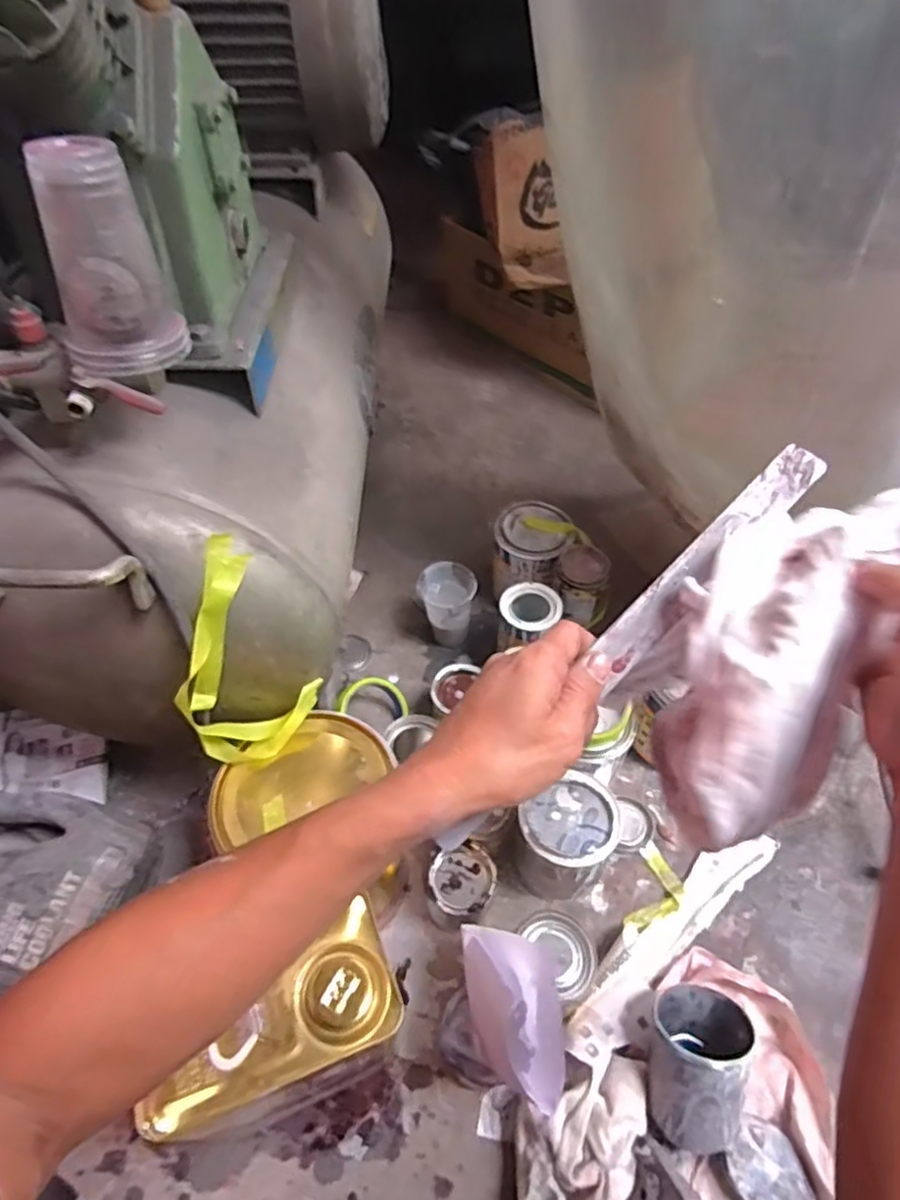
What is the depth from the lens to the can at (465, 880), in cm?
70.7
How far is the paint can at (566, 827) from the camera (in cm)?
71.5
